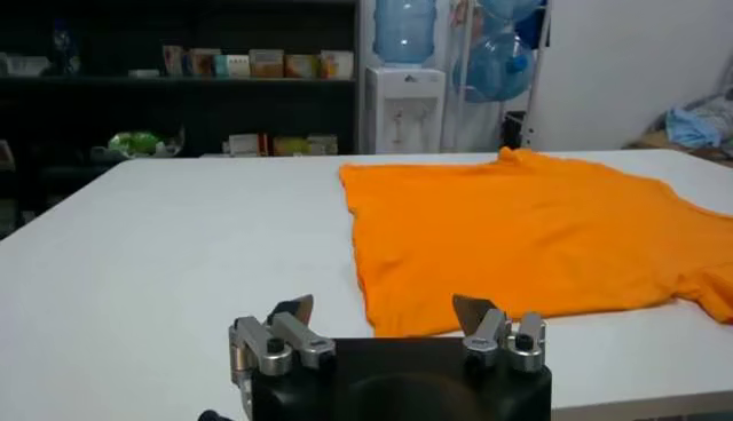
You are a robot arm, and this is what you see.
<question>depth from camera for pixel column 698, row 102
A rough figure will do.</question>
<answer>212 centimeters</answer>
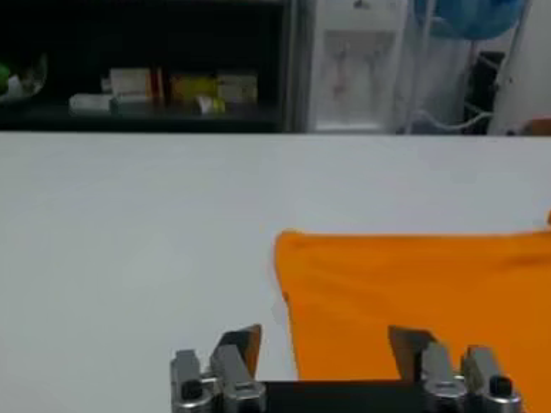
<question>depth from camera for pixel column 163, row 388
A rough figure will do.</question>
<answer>33 centimeters</answer>
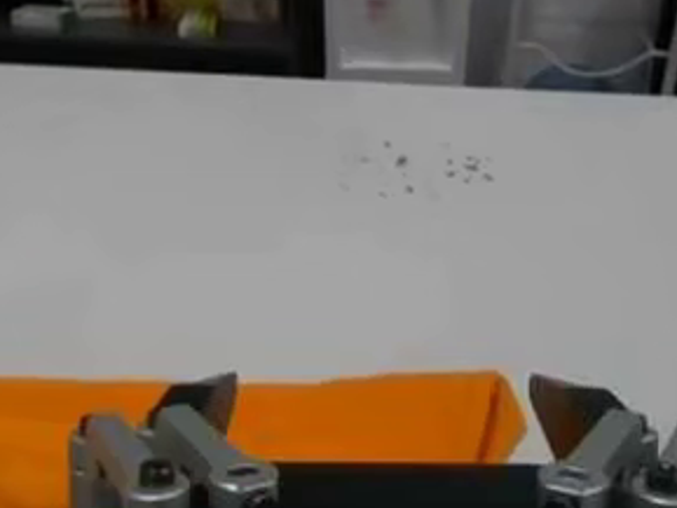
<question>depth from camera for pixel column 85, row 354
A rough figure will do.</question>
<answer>44 centimeters</answer>
